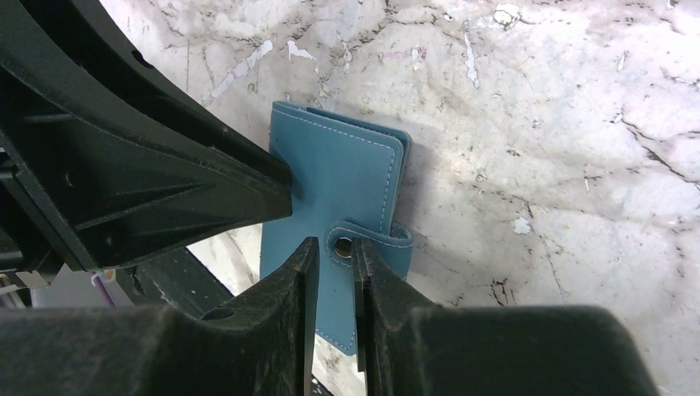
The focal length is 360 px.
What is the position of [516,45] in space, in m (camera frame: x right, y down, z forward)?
(0.055, -0.052, 0.119)

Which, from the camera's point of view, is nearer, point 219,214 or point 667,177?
point 667,177

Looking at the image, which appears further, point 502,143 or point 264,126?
point 264,126

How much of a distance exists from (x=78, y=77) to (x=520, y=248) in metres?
0.16

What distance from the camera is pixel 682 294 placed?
0.351 ft

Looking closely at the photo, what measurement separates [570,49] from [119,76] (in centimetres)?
15.9

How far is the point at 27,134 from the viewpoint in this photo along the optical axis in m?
0.11

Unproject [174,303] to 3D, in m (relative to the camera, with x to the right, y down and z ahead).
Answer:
(-0.158, 0.091, 0.316)

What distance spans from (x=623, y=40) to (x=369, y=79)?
0.291 ft

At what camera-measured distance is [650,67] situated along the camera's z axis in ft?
0.33

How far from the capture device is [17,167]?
10.9 cm

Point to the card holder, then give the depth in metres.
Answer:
(338, 177), 0.153 metres

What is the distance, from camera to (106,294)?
419 mm

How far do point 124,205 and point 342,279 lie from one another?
0.09 metres

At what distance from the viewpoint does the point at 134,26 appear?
0.861 feet

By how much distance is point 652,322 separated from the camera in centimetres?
11.3

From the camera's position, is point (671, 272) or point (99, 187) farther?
point (99, 187)

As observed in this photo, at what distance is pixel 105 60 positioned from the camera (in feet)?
0.43
